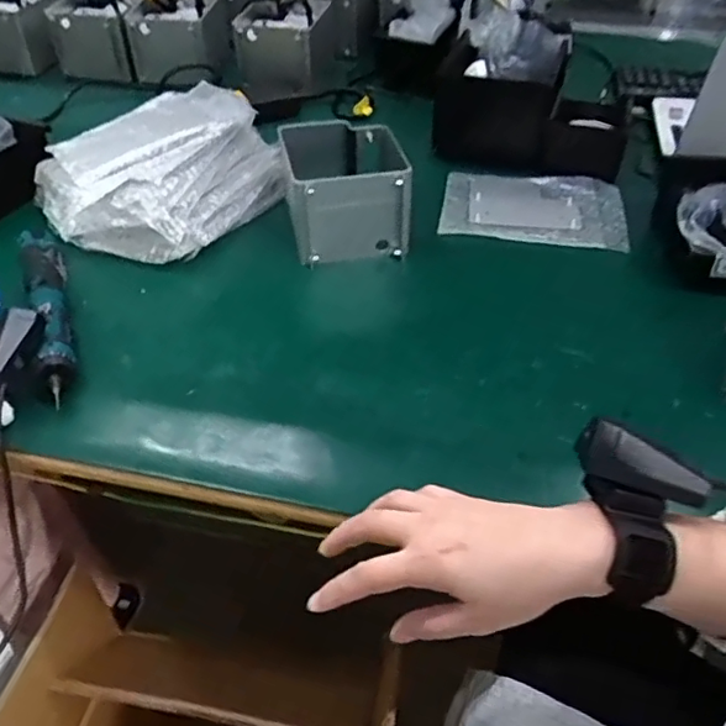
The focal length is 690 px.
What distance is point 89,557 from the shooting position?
115.3 cm

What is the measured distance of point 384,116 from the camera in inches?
42.47

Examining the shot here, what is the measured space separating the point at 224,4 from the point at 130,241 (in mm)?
675

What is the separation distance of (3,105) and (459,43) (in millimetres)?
747

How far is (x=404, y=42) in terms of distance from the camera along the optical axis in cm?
117.8

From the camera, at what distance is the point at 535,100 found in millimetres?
966

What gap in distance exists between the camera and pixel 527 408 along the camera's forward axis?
614 millimetres

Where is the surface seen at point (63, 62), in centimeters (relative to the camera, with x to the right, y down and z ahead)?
(-50.8, -51.0, 117.5)

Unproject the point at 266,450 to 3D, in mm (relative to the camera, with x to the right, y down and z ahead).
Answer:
(-86, 77, 614)

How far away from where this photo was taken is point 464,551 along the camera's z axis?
0.389 meters

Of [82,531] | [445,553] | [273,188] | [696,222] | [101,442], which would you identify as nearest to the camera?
[445,553]

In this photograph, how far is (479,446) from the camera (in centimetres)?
58.1

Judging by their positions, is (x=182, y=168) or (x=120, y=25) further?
(x=120, y=25)

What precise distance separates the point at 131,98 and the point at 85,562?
0.780 metres

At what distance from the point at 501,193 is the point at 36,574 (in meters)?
0.806

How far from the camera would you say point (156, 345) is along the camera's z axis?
0.681 m

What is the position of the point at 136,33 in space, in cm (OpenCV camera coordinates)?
(-37.9, -55.0, 115.7)

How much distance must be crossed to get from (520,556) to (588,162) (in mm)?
794

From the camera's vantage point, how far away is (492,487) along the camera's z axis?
1.908 feet

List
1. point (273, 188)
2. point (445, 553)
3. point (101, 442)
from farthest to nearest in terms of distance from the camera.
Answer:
point (273, 188) > point (101, 442) > point (445, 553)

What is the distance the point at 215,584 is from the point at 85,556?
219 millimetres

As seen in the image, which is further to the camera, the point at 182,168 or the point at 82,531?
the point at 82,531
